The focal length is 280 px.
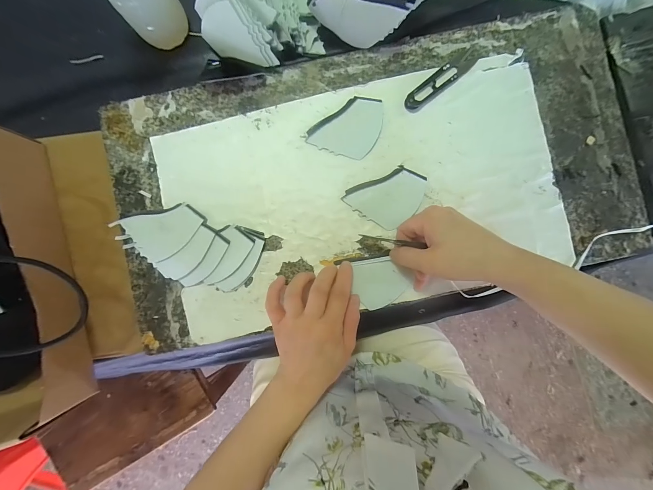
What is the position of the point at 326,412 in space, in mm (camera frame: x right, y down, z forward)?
(0, 183, 305)

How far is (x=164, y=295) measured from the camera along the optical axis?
0.326 meters

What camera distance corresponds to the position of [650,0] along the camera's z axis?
33.5 centimetres

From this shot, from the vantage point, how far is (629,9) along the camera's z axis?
0.337 m

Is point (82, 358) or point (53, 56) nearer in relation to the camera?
point (82, 358)

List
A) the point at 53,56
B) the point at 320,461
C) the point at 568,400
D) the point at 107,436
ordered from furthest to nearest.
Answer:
the point at 568,400 > the point at 107,436 > the point at 53,56 > the point at 320,461

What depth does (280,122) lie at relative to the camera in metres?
0.330

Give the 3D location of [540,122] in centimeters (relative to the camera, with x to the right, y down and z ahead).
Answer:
(25.0, -14.3, 32.5)

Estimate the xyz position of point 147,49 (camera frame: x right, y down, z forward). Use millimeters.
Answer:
(-235, -257, 366)

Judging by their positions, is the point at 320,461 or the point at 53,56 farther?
the point at 53,56

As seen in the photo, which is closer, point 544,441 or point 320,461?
point 320,461

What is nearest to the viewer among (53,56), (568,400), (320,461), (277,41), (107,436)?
(320,461)

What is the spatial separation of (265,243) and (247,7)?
252 millimetres

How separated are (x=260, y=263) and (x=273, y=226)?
0.045m

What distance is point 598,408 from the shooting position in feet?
3.503

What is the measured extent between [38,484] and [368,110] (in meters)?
1.750

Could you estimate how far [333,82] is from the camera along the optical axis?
331mm

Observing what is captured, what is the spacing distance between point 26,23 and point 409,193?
21.22 inches

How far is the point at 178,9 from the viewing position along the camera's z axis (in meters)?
0.339

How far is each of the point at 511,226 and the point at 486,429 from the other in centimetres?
23.6

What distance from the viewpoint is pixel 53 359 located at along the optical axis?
11.03 inches

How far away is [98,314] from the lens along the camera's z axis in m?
0.353

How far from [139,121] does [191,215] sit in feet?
0.438
